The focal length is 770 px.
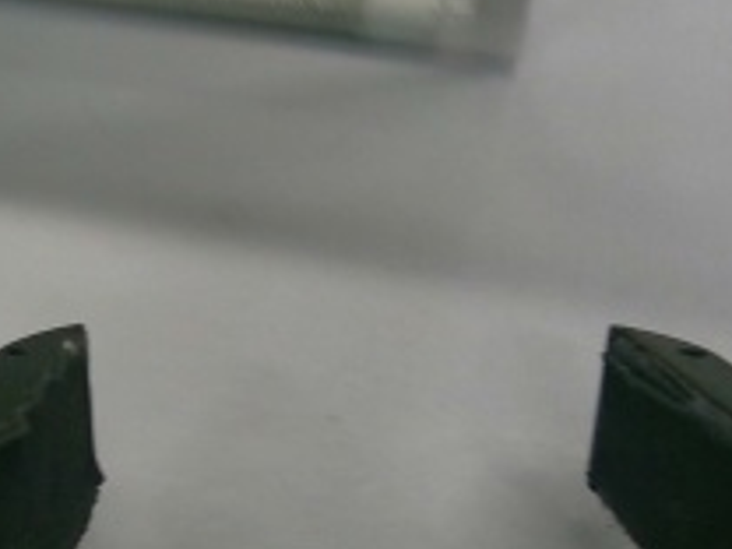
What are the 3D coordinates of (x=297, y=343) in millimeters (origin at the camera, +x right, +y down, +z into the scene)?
(-12, 11, 126)

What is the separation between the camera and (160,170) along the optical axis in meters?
0.15

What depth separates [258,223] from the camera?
0.14 meters

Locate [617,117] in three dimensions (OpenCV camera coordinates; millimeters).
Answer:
(48, -30, 158)

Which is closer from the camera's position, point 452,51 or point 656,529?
point 656,529

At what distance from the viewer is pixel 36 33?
0.556 ft

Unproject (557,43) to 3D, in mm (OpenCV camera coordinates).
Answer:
(40, -48, 170)

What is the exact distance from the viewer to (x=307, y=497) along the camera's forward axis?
0.11 m

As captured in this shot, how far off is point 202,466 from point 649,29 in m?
0.13

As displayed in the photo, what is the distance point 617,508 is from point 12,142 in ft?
0.42

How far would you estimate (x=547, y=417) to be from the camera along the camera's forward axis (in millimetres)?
121

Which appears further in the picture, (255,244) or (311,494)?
(255,244)

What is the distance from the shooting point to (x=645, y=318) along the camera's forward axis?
13.2cm

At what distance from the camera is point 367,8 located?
166 mm

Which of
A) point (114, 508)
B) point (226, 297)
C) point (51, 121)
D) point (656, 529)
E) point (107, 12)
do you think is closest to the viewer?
point (656, 529)

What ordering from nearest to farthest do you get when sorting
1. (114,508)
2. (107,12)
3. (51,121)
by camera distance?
1. (114,508)
2. (51,121)
3. (107,12)

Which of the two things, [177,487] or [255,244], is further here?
[255,244]

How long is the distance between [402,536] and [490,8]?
0.350ft

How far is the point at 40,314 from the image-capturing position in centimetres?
12.7

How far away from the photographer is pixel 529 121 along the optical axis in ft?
0.52

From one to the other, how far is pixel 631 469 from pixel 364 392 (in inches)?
1.80
